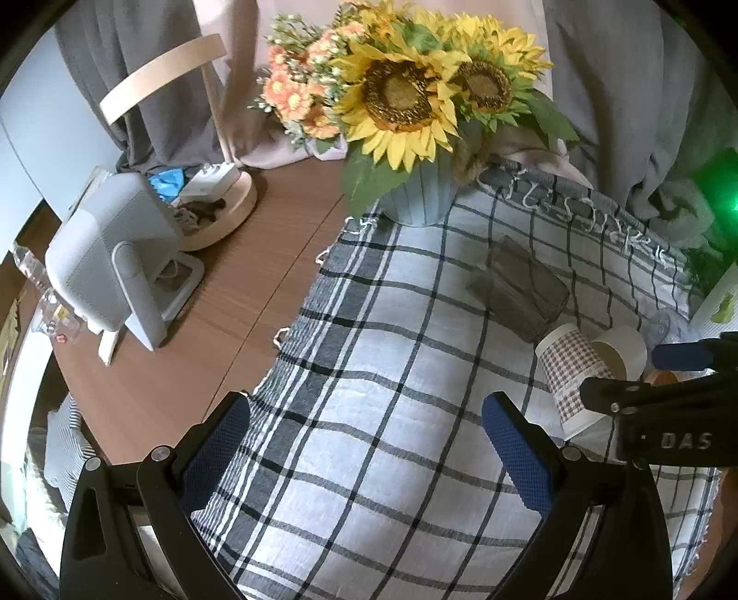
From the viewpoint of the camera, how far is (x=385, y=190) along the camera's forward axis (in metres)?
0.195

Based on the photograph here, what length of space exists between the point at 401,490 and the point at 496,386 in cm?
12.8

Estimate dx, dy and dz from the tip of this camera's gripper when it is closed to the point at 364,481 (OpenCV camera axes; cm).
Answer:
(-0.1, 10.8, 8.0)

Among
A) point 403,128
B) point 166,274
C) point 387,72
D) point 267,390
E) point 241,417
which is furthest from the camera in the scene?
point 166,274

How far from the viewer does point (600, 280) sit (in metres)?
0.282

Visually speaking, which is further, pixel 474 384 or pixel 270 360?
pixel 270 360

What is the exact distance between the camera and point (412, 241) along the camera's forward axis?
0.333 meters

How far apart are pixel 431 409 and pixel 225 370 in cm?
21.5

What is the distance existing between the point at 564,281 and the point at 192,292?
48.4 cm

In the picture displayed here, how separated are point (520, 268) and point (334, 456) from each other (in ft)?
0.801

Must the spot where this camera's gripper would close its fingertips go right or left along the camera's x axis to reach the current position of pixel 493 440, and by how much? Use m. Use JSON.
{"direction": "right", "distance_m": 0.049}

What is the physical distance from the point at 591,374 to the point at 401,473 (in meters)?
0.180

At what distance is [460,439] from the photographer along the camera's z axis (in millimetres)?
220

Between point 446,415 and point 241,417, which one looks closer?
point 241,417

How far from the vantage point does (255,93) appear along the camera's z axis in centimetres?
37.3

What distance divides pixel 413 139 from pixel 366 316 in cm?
17.5

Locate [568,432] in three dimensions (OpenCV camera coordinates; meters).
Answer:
(0.170, 0.100, 0.177)

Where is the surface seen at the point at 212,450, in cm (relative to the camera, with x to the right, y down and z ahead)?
(-4.9, 4.4, 7.4)

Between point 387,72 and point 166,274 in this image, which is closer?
point 387,72

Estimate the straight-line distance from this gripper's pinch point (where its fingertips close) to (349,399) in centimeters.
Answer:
12.5

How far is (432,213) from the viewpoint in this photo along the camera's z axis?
1.070 ft

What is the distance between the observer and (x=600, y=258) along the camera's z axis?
0.298m

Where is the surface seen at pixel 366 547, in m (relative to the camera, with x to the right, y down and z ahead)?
(0.001, 0.198, 0.179)

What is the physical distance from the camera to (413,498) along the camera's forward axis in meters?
0.199

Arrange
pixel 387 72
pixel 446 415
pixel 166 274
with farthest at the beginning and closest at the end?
pixel 166 274
pixel 446 415
pixel 387 72

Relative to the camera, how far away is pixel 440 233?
336mm

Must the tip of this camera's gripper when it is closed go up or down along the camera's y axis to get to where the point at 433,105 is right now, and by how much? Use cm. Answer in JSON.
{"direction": "up", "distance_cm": 16.0}
